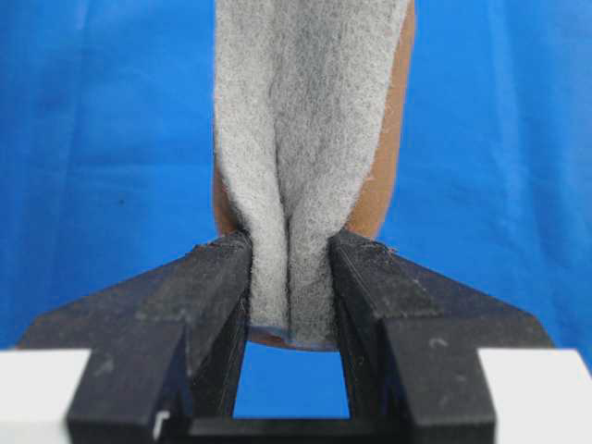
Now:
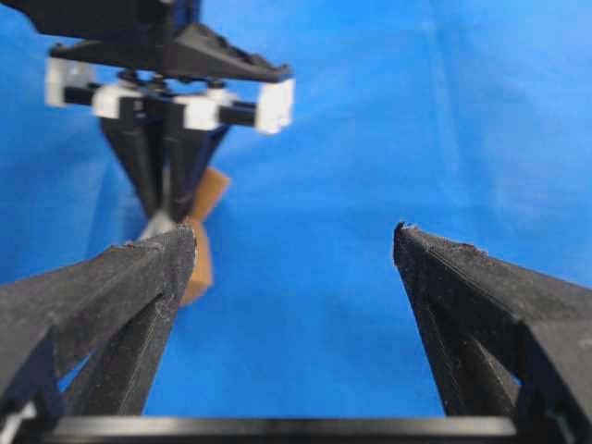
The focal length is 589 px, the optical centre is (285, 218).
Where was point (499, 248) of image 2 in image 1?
[561, 244]
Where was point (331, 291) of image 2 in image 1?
hidden
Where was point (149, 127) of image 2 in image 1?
moved
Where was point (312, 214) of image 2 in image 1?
hidden
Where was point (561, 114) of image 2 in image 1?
out of view
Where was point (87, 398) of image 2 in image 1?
on the gripper
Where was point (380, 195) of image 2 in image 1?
[416, 167]
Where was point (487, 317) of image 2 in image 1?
on the gripper
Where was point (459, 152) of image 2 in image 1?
[517, 109]
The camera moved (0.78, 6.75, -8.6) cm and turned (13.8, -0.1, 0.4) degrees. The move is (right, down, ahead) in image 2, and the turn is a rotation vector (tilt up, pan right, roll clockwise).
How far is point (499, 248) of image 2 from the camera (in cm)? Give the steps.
Same point in image 1: (561, 244)
Lens distortion: small
Corrected for the turn = (561, 244) rotated by (-13.8, 0.1, -0.4) degrees = (574, 389)
Shift in y = 389 - 248 = 141 px
Pixels from centre = 389 - 218 = 171 px
Depth = (focal length · move down - pixels from centre · move ahead) / shift = (589 · 6.75 - 171 · (-8.6)) / 141 = (3975.75 - (-1470.6)) / 141 = 5446.35 / 141 = 38.6 cm
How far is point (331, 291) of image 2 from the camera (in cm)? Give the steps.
Same point in image 1: hidden, so can't triangulate
Depth ≈ 37.9 cm
